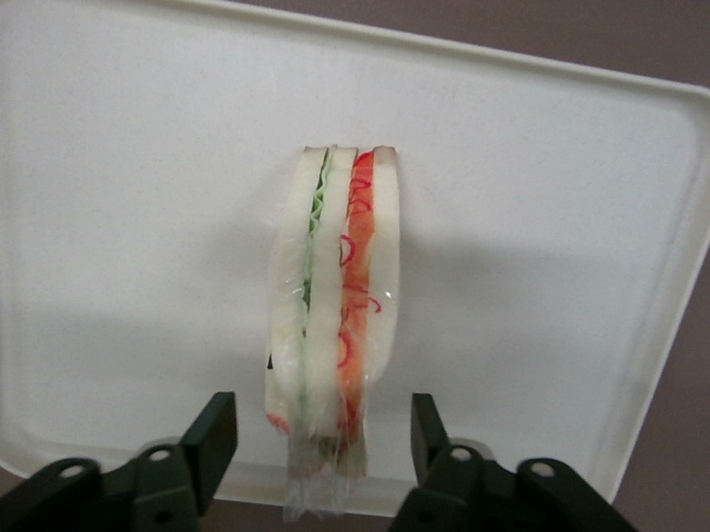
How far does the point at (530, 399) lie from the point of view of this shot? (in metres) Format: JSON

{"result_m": 0.256}

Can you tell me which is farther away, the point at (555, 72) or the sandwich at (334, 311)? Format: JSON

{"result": "point at (555, 72)"}

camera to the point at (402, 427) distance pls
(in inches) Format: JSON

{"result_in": 10.2}

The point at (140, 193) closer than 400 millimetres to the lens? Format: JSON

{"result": true}

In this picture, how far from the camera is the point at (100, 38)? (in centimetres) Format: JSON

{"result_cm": 20.0}

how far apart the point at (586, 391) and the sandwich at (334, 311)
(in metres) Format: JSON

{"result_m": 0.182}

